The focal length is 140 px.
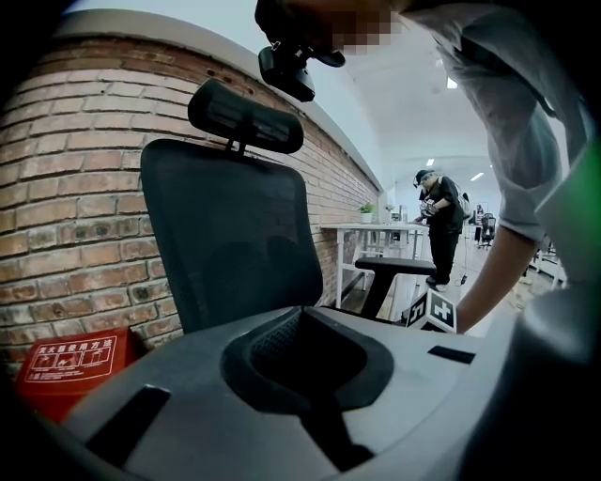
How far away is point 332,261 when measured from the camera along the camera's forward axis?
114.4 centimetres

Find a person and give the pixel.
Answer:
(439, 222)

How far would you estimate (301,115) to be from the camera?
0.75m

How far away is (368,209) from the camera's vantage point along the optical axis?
1.34m

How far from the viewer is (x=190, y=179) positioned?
284 millimetres

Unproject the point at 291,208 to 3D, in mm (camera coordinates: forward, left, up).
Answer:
(514, 33, 115)

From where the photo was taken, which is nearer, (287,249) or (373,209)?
(287,249)

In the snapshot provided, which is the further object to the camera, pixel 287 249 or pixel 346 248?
pixel 346 248

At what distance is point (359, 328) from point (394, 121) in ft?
13.46

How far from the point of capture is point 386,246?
0.79 meters

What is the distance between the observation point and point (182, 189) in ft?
0.88

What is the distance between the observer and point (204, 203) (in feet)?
1.01

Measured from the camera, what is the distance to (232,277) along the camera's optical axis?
0.32 metres

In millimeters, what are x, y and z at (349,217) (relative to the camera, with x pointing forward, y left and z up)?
(1447, -526, 231)

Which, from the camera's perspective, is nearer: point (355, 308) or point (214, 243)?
point (214, 243)

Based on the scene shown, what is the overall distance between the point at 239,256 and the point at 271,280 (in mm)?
117

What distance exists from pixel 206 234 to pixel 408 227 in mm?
856

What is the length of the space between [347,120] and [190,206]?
1.39 m

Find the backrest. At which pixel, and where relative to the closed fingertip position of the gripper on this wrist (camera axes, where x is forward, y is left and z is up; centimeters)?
(235, 235), offset (24.3, 18.0, 6.3)
